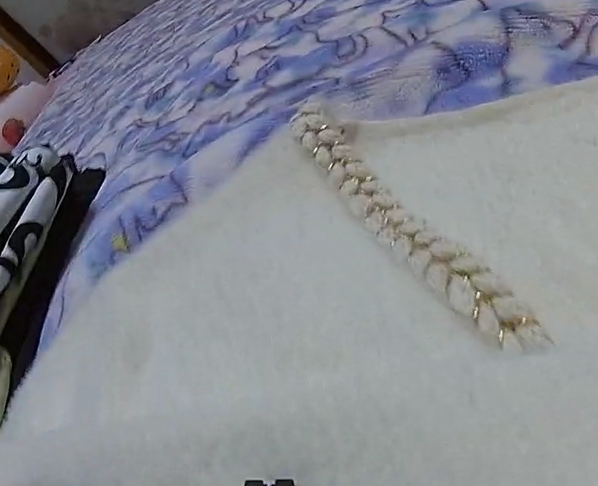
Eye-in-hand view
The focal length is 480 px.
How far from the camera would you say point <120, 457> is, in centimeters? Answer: 14.9cm.
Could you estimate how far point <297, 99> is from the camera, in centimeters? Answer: 27.0cm.
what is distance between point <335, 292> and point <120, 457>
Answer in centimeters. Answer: 9.7cm.
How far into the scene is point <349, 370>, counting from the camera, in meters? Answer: 0.129m.
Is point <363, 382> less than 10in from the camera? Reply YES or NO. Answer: YES.
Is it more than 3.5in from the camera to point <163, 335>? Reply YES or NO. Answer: YES.
